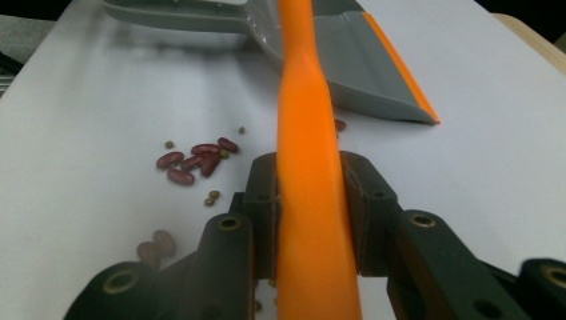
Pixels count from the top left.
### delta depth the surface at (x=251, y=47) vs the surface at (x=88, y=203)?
11.2 centimetres

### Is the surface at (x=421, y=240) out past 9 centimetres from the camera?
no

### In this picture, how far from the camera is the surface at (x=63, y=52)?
22.5 centimetres

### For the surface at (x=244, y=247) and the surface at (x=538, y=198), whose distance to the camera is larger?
the surface at (x=538, y=198)

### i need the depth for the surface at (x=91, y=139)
17.6 centimetres

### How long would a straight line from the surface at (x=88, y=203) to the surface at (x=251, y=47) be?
18.3 centimetres

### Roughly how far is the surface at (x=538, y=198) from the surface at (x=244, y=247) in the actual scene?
22.2 centimetres

